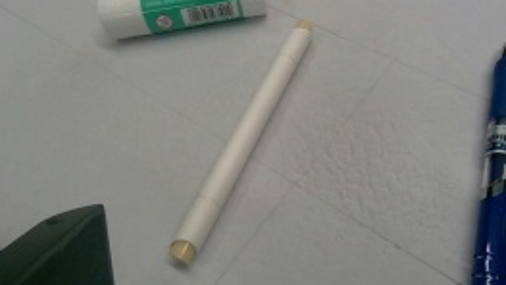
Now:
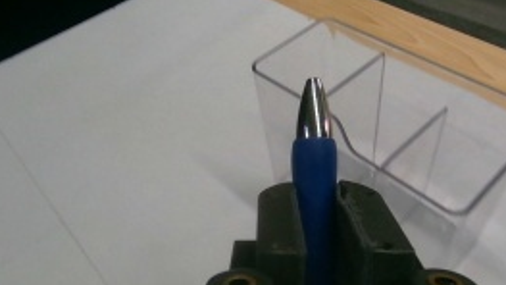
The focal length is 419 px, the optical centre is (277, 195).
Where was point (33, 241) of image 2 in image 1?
out of view
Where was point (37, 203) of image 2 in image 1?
out of view
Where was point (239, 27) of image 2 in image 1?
out of view
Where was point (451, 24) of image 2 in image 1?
out of view
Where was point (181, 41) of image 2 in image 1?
out of view
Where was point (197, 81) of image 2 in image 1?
out of view
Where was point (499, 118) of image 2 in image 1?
out of view
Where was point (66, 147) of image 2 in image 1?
out of view
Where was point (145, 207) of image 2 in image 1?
out of view
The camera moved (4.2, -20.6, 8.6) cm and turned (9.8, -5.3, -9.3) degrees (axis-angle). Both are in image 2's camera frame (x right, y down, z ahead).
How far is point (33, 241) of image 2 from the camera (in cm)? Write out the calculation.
Match in image 1: out of view, so can't triangulate
Depth by eye ≈ 28.9 cm
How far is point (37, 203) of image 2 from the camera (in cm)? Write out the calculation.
Match in image 1: out of view, so can't triangulate
Depth by eye ≈ 31.0 cm
